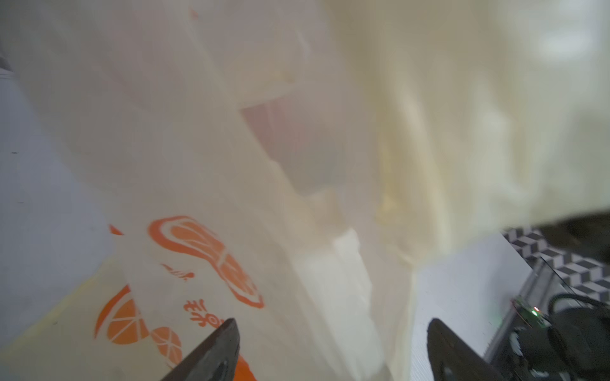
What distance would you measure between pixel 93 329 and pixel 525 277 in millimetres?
777

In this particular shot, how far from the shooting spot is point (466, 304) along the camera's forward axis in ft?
1.322

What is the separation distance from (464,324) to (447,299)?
0.043 metres

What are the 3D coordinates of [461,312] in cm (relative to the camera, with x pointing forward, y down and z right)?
(38.9, 17.6, 24.0)

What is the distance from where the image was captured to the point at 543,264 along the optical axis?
57.0cm

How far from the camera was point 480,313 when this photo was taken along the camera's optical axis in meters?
0.404

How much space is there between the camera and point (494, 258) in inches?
20.06

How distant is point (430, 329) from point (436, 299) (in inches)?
13.68

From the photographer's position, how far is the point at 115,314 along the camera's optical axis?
0.230 metres

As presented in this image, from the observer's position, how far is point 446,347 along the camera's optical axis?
0.076m

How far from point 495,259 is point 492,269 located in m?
0.035

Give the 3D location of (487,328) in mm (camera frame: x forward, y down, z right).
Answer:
(392, 205, 291)

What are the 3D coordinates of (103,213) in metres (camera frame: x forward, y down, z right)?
(0.273, 0.006, -0.289)

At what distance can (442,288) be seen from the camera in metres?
0.403

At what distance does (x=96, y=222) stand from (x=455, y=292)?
569 millimetres

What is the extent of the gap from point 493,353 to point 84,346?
0.559 meters

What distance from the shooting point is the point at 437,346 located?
82mm

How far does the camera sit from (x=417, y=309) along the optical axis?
357 mm
